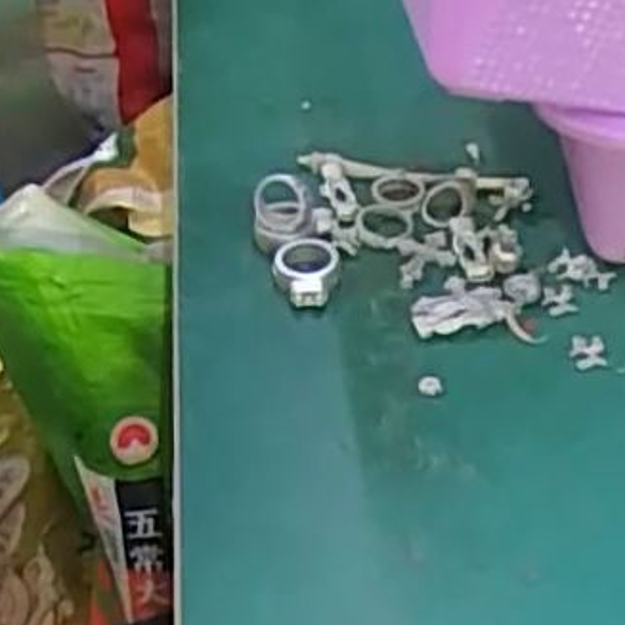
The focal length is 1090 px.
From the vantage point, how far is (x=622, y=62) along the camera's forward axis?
35.1 centimetres

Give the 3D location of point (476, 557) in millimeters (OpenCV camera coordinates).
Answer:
(52, 77, 335)

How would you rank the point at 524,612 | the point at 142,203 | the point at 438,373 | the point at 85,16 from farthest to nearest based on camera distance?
the point at 85,16
the point at 142,203
the point at 438,373
the point at 524,612

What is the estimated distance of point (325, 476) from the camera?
1.181 feet

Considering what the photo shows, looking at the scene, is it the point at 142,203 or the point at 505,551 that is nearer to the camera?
the point at 505,551

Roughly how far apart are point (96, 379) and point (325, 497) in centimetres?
29.6

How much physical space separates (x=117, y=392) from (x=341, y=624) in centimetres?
33.6

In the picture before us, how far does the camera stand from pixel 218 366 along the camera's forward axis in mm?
403

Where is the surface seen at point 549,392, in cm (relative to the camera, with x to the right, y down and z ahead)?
(8.5, 2.9, 38.9)

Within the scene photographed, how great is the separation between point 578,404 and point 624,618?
9.0 centimetres

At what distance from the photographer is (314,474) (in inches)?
14.20

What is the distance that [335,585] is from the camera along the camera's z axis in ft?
1.079

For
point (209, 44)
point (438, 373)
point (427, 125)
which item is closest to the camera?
point (438, 373)

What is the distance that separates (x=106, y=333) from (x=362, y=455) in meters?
0.283

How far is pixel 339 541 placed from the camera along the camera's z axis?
1.125 ft

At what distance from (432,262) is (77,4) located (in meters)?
1.294

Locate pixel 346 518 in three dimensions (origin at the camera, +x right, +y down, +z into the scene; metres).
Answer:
(0.011, 0.068, 0.349)

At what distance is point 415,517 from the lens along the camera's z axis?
34.8cm

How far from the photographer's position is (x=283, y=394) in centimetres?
38.9

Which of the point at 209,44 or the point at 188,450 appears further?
the point at 209,44

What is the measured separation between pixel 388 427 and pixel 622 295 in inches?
4.69

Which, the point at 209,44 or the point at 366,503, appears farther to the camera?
the point at 209,44

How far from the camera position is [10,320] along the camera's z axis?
24.91 inches
